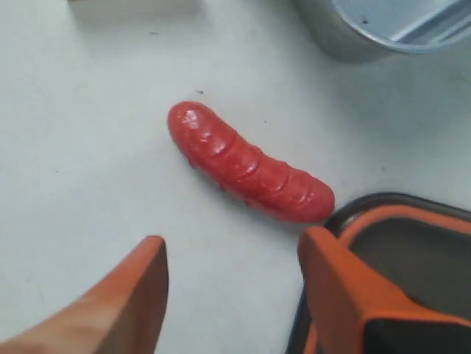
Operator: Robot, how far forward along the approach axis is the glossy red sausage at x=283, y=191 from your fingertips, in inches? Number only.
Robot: 2.4
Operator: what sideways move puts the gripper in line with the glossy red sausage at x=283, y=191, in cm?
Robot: right 2.3
